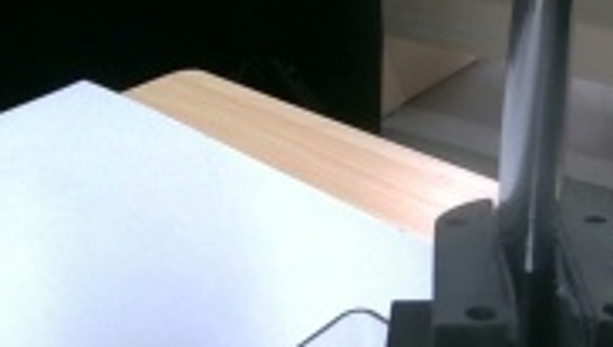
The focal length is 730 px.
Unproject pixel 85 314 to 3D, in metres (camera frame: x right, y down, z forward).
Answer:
(-0.113, 0.076, 0.415)

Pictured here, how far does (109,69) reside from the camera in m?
1.556

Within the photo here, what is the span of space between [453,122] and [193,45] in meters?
0.753

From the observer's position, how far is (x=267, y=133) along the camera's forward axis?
2.025ft

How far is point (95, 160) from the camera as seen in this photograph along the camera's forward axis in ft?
1.875

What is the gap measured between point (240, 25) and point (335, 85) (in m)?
0.266

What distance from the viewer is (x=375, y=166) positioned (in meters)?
0.541

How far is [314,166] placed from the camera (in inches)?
21.91

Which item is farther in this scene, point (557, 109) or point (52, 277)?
point (52, 277)

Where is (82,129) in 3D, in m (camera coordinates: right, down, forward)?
(-0.169, -0.033, 0.621)

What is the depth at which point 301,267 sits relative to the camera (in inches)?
16.47

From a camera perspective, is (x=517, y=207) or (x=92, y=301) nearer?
(x=517, y=207)

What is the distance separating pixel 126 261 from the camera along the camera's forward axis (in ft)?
1.483

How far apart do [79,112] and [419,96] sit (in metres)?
1.672

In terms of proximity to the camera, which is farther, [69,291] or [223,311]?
[69,291]

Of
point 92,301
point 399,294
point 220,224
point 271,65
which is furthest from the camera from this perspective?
point 271,65

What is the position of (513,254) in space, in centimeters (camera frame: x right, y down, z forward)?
(2.7, 1.0, 9.1)

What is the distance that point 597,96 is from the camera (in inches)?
66.63

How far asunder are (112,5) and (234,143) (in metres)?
1.019

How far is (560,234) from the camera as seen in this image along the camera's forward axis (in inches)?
3.60

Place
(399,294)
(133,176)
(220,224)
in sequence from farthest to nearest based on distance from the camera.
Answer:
1. (133,176)
2. (220,224)
3. (399,294)

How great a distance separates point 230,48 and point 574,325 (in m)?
1.720

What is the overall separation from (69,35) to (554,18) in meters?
1.497
